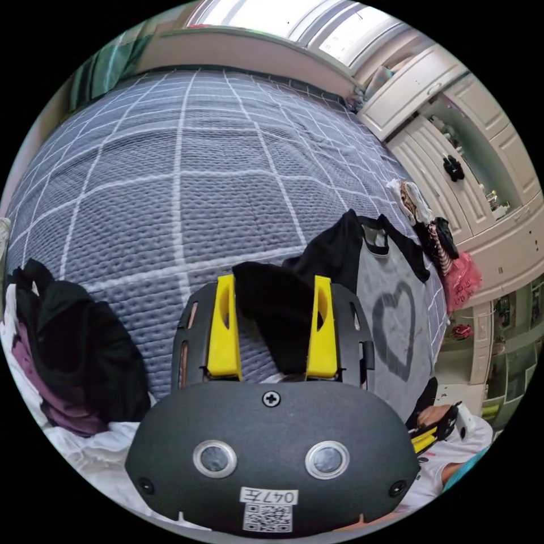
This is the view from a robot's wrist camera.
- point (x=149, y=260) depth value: 15.6 cm.
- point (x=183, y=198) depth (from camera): 19.6 cm.
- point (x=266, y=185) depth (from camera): 26.8 cm.
